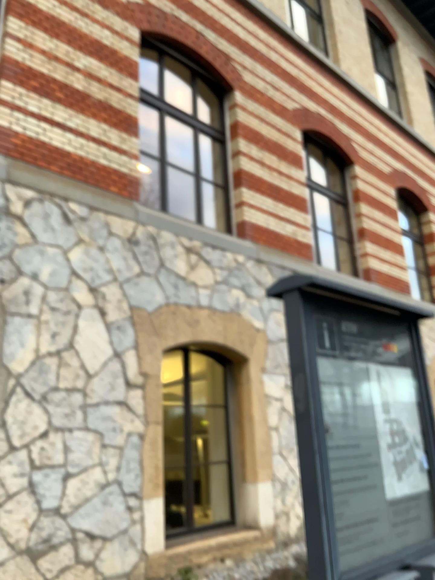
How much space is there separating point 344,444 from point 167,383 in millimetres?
3087

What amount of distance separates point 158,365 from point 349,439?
9.97 feet

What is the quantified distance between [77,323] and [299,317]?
2.84 metres

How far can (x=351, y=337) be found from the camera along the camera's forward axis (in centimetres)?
226

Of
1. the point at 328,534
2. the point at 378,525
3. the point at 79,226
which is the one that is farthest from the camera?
the point at 79,226

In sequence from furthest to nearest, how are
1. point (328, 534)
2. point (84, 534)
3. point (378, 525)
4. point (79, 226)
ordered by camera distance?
1. point (79, 226)
2. point (84, 534)
3. point (378, 525)
4. point (328, 534)

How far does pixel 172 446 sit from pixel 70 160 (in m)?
2.99

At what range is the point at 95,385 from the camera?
14.2 ft

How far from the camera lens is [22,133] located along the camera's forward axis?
4613 millimetres

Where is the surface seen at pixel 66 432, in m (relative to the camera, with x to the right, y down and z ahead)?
(-1.24, 1.22, 4.04)

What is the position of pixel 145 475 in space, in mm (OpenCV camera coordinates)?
(-648, 1739, 4453)

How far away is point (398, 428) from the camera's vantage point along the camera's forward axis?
2342mm

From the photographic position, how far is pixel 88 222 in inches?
185

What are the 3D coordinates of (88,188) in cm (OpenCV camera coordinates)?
(-126, -94, 483)

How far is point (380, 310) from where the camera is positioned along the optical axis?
2.45 m

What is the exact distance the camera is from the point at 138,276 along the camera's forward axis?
498cm

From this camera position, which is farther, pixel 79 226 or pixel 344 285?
pixel 79 226

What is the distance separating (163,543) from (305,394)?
130 inches

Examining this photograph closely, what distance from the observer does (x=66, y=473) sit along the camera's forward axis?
3.96 m

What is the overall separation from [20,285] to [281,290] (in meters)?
2.80

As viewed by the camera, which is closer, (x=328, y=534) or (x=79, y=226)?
(x=328, y=534)

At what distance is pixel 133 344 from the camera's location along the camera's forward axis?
186 inches
